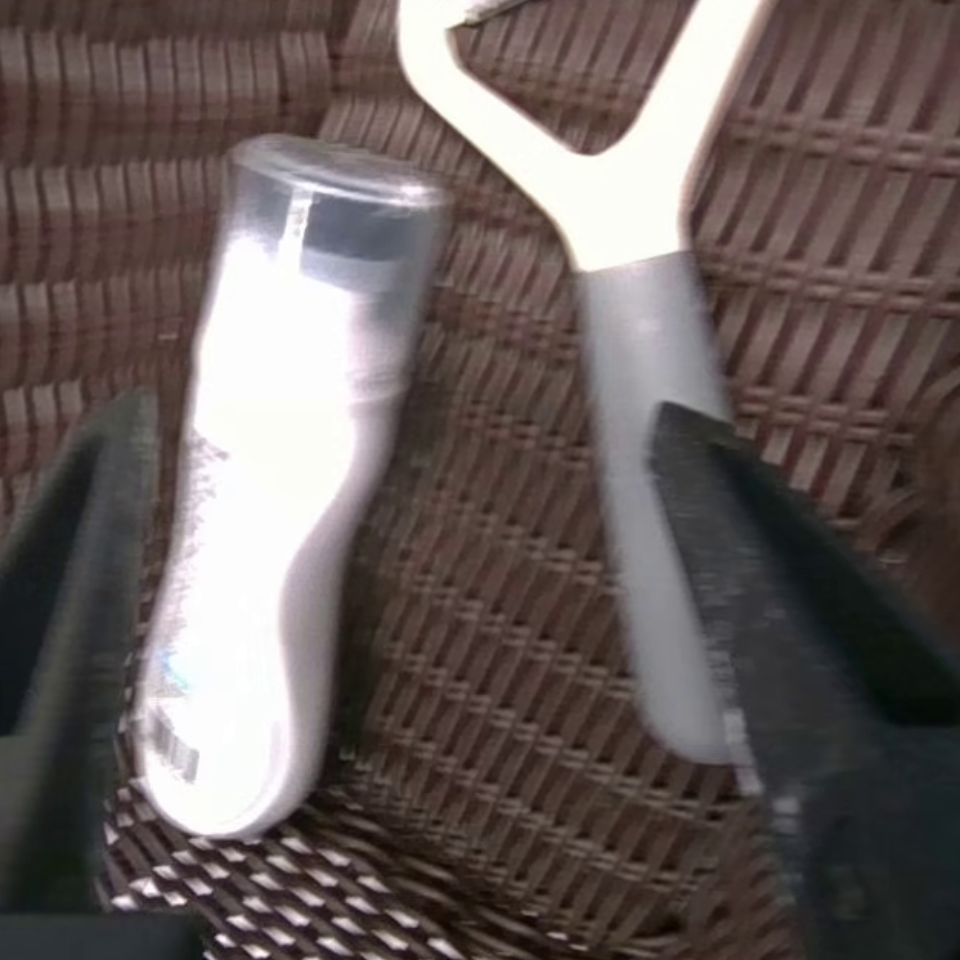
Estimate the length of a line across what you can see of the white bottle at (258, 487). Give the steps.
Real span ≈ 3.7 cm
Edges: (181, 473), (364, 508)
Span in the image = √((364 − 181)² + (508 − 473)²) = 186 px
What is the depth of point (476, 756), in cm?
21.8
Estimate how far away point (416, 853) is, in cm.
23.4
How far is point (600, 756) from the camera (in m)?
0.20
